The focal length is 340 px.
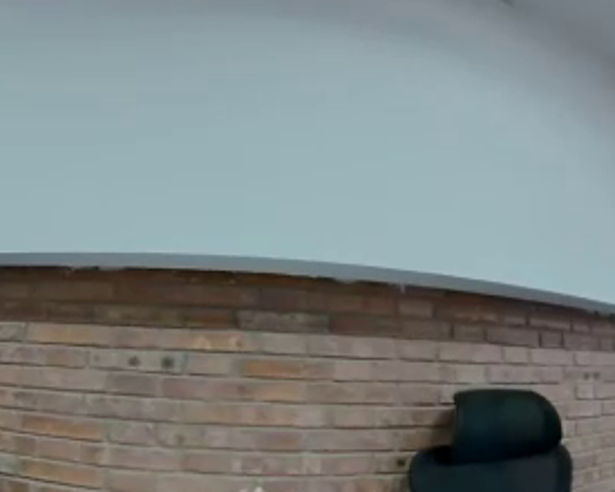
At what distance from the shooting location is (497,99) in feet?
4.033

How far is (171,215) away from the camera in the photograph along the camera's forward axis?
726mm

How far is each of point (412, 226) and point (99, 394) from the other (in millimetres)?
875

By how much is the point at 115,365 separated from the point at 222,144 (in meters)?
0.610

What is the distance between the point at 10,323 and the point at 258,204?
2.351ft

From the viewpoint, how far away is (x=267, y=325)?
0.819 metres

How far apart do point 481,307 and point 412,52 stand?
2.882ft

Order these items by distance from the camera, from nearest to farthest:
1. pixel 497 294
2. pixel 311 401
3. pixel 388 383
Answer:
pixel 311 401 → pixel 388 383 → pixel 497 294

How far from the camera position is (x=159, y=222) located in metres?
0.713

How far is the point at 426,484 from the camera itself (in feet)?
2.185

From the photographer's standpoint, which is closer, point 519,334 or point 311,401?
point 311,401

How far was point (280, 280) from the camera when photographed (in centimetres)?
87.5

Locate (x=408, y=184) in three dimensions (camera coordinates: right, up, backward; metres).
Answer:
(0.263, 0.163, -0.928)

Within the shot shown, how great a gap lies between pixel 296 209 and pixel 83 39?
899 mm

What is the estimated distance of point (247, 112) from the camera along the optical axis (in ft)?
2.942

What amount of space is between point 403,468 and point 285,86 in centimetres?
107.5

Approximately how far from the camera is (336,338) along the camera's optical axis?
85.2 cm

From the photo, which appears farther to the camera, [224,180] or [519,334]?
[519,334]

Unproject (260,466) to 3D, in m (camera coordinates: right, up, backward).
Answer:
(-0.090, -0.509, -0.674)

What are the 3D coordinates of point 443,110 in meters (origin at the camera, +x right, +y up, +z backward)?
(0.435, 0.434, -1.101)

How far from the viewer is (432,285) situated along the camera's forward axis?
90.5 centimetres

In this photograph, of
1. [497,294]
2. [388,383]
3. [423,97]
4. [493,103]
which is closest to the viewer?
[388,383]

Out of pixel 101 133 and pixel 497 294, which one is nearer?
pixel 101 133
